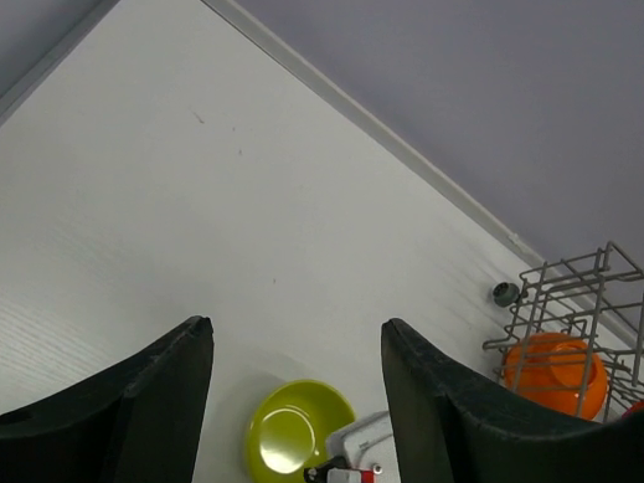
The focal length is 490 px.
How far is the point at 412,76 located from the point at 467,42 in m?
0.075

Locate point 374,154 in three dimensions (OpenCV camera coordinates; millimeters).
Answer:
(66, -109, 621)

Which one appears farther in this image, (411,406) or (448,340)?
(448,340)

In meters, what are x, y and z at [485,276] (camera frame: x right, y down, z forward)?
(0.224, 0.048, 0.663)

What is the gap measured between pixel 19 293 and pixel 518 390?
51.4cm

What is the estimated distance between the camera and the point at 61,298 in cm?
39.4

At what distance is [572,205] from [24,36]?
0.637 meters

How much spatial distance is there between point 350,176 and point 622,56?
29.6 centimetres

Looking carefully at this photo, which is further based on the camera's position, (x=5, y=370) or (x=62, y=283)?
(x=62, y=283)

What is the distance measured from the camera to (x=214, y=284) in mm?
464

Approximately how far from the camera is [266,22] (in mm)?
587

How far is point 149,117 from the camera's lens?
478 mm

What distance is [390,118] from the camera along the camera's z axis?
2.090 feet

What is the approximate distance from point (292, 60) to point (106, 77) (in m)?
0.223

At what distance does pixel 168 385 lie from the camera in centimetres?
10.1

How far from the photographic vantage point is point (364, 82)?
608 millimetres

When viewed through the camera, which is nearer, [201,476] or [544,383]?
[201,476]

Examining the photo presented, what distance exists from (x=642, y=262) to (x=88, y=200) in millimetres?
703

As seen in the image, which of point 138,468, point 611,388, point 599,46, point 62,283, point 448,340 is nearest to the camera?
point 138,468

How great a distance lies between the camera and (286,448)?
0.447 m

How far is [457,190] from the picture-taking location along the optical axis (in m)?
0.675

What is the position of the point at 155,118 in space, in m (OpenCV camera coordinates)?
(-0.163, -0.120, 0.481)

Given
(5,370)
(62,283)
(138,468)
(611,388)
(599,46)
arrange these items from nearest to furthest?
(138,468) < (5,370) < (62,283) < (599,46) < (611,388)
